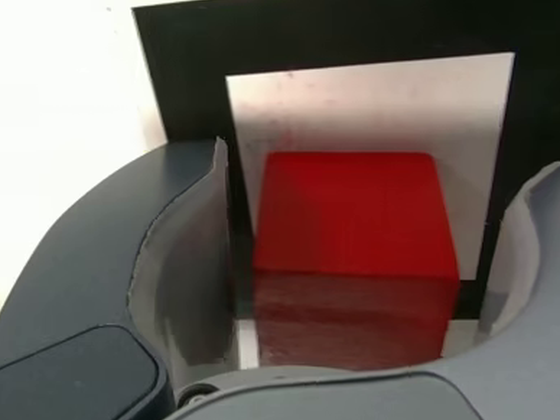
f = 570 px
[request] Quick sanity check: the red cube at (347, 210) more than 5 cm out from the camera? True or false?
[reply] true
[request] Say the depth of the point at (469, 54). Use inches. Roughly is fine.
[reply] approx. 5 in
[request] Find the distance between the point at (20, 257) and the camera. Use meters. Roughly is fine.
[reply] approx. 0.17 m
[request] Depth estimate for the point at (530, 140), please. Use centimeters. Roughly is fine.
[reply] approx. 14 cm
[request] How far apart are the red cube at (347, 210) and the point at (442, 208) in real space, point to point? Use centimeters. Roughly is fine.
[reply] approx. 2 cm
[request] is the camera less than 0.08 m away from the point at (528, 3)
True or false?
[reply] false
